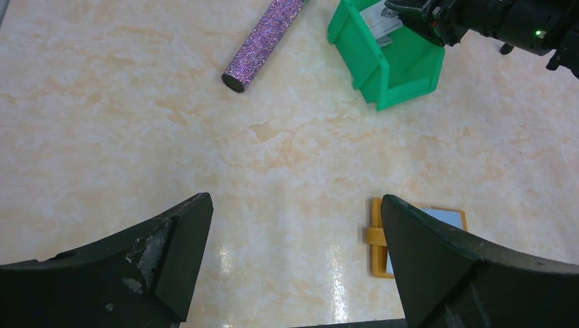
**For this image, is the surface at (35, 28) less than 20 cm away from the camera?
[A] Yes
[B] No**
B

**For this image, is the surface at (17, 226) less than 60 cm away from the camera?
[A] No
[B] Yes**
B

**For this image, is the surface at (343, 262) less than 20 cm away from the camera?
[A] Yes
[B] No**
B

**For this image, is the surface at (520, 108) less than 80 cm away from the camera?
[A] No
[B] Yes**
B

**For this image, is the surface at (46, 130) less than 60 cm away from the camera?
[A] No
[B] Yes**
B

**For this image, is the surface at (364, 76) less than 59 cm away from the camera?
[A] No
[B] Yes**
B

